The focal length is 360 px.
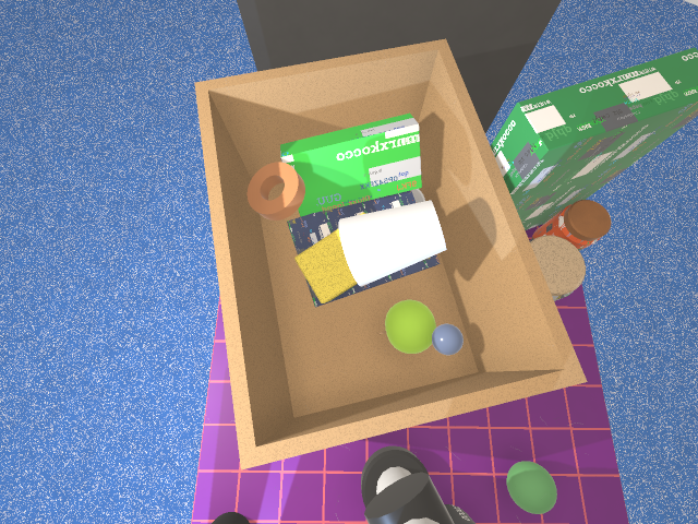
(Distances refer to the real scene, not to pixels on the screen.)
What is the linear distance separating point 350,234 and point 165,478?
52.37 inches

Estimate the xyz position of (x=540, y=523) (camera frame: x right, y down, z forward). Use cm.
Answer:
(24.9, 34.0, 46.2)

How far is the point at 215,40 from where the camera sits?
1837 mm

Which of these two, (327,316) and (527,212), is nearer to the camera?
(527,212)

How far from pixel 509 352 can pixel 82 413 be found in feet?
4.98

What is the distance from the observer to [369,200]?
48.8cm

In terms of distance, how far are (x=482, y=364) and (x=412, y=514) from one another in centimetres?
25.2

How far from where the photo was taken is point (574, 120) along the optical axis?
0.32m

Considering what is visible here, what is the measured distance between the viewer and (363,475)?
450 millimetres

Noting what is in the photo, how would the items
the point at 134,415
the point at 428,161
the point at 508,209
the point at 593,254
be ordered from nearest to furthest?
the point at 508,209 < the point at 428,161 < the point at 134,415 < the point at 593,254

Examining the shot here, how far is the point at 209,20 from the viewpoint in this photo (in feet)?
6.17

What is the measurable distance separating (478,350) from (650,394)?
4.248 feet

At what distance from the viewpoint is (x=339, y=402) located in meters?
0.50

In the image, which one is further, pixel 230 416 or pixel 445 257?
pixel 445 257

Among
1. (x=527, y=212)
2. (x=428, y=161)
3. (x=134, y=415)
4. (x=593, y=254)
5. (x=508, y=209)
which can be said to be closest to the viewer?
(x=508, y=209)

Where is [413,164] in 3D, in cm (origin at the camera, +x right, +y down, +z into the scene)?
(8.3, -12.6, 45.7)

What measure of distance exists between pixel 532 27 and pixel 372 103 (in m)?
0.46

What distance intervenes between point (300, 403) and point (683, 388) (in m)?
1.57

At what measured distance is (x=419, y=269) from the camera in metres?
0.48

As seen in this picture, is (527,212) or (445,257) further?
(445,257)

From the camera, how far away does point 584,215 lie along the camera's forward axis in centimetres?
48.3

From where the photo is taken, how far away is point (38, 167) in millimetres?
1602

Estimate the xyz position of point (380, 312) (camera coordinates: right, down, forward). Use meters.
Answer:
(0.047, 0.077, 0.542)
